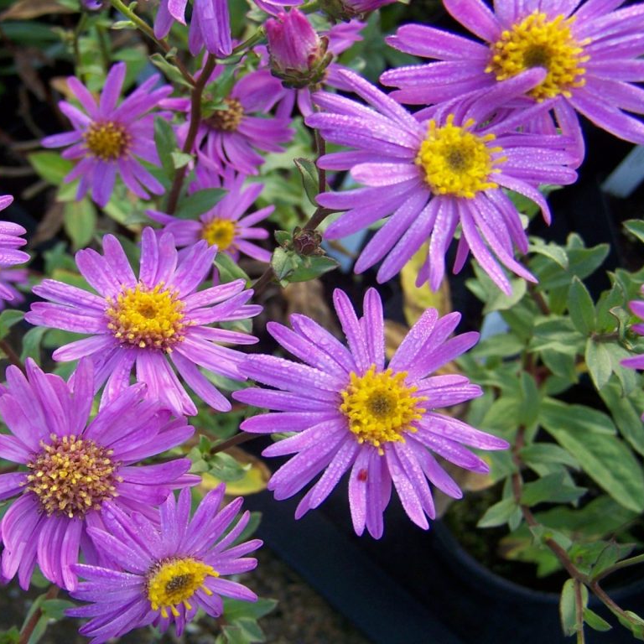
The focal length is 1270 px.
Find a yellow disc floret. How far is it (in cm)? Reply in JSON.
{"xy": [541, 54], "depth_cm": 18.4}
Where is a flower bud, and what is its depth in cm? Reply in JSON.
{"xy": [296, 49], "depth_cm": 18.1}
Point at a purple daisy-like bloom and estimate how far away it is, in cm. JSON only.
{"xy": [366, 412], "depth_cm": 18.5}
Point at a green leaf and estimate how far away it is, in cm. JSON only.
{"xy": [599, 455], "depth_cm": 24.6}
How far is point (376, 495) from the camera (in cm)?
18.6
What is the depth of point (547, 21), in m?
0.19
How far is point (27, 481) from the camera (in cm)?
18.4
